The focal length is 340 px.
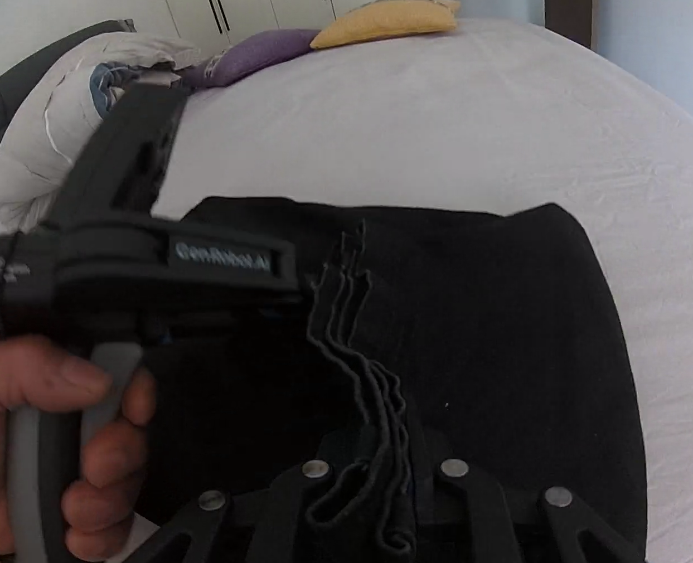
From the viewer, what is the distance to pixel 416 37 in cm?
70.6

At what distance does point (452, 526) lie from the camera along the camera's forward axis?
5.8 cm

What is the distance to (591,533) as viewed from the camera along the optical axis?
4.3 centimetres

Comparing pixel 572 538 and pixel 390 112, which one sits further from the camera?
pixel 390 112

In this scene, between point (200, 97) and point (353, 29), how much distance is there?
442mm

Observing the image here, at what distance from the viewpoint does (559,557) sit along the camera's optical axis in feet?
0.130

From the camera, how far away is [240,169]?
0.388 m

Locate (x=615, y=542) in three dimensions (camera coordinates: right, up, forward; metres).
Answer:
(0.053, -0.052, 0.037)

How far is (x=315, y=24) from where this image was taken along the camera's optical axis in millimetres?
1648

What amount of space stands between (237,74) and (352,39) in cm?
31.1

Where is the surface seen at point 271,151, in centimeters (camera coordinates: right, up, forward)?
(-9.3, 16.0, 39.5)

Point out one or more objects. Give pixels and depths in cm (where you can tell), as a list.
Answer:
- bundled duvet (73, 112)
- purple pillow (257, 57): 75.2 cm
- white bed sheet (492, 123)
- yellow pillow (386, 22): 70.8 cm

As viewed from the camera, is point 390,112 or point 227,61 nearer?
point 390,112

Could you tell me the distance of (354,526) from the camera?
5.9cm

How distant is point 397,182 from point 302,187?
9.0cm

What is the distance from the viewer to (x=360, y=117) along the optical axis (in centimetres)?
39.6

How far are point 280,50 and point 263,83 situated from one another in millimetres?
216
